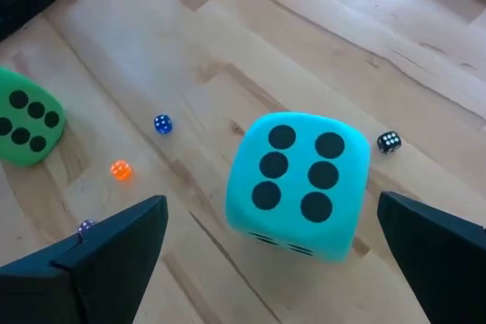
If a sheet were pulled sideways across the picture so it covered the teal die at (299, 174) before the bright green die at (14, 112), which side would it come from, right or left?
right
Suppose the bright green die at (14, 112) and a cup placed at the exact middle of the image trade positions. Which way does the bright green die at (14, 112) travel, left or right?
right
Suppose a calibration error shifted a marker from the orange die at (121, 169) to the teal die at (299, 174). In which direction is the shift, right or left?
right
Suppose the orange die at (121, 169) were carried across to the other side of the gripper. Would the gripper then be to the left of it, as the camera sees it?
yes
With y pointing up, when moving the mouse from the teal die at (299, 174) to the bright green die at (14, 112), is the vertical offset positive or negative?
positive
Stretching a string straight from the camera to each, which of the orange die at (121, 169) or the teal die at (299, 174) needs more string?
the orange die
